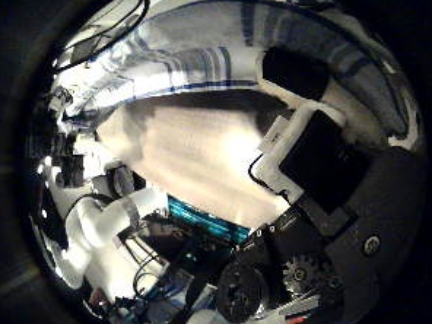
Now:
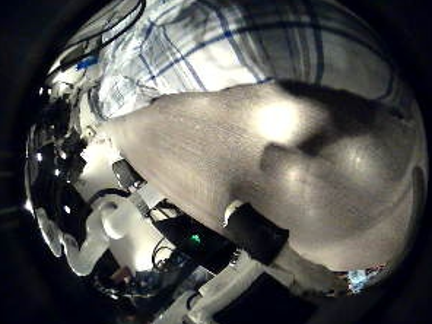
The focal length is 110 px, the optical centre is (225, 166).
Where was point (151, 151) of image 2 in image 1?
[177, 133]
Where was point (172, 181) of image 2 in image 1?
[196, 162]
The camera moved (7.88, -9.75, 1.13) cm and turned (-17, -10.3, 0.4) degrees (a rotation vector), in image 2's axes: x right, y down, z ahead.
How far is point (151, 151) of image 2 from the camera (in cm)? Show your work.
Match in image 1: (177, 133)
Lens distortion: too large to triangulate
Depth ≈ 18.2 cm
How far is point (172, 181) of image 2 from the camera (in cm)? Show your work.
Match in image 1: (196, 162)
Lens distortion: small
Without the rotation = (196, 162) rotated by (17, 10.3, -0.4) degrees = (215, 129)
Disparity in y = 129 − 181 = -52 px
Pixels from centre = 129 − 166 = -37 px
Depth = (focal length × move down − pixels from centre × move ahead) / disparity = (110 × (-9.75) − (-37) × 1.13) / (-52) = (-1072.5 − (-41.81)) / (-52) = -1030.69 / (-52) = 19.8 cm
